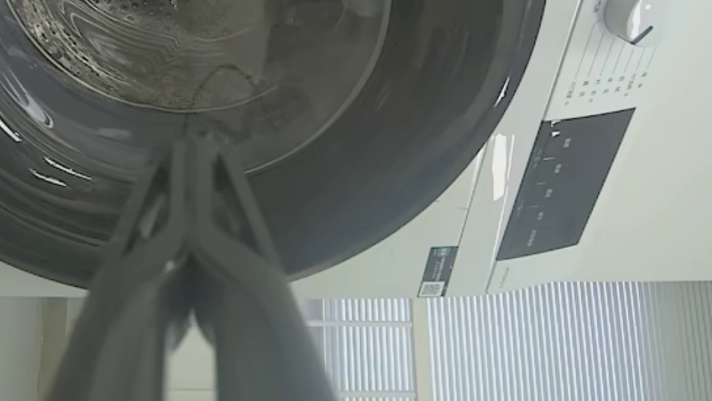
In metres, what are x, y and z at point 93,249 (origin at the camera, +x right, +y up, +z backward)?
(-0.215, -0.043, -0.512)

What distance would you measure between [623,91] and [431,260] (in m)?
0.22

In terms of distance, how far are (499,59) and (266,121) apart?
17.9cm

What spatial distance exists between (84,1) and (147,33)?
2.14 inches

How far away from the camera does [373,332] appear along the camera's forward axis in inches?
82.05

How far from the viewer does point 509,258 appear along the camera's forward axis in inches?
25.88

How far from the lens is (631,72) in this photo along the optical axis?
1.806 ft

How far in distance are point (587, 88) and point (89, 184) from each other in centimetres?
40.3

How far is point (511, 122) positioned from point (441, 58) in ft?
0.37

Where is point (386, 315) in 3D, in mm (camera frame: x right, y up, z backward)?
(77, -337, -2055)

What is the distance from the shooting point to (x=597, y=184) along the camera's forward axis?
0.64 metres

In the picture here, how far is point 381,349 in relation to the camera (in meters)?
2.07

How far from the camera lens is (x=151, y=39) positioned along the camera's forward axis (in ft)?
1.58

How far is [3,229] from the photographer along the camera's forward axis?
1.576 feet

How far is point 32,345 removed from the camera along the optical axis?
65.17 inches

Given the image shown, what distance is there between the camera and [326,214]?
527 mm

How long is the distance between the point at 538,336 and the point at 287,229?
1.59 metres

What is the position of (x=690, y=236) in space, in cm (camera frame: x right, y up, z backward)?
(32.7, -3.2, -73.1)
